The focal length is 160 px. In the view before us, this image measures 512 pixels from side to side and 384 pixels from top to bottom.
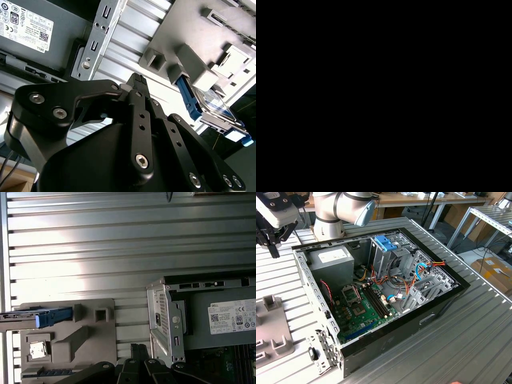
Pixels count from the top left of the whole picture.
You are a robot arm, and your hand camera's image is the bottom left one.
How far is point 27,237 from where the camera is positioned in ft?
1.24

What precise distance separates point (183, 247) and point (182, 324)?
241 millimetres

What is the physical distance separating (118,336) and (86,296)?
12.1 cm

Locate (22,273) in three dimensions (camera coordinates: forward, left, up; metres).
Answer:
(0.374, 0.252, 0.039)

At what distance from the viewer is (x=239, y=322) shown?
21.6 cm

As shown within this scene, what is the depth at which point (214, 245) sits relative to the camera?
383mm

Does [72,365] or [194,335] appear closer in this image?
[194,335]

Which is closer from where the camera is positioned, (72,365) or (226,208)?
(72,365)

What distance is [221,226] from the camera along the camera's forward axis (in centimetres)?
38.6

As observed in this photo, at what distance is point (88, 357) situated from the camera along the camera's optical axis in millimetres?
361

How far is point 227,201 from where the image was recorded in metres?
0.39

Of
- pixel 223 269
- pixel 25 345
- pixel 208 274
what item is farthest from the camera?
pixel 223 269

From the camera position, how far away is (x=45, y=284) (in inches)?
14.73

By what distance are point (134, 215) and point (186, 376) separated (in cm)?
37.2

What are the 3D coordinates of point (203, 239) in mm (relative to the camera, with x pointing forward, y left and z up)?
(384, -183, 125)

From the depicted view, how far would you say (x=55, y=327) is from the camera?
1.187 ft

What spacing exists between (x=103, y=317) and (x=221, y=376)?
298 millimetres

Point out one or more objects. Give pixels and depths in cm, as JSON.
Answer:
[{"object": "disk", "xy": [52, 316], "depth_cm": 24.3}]
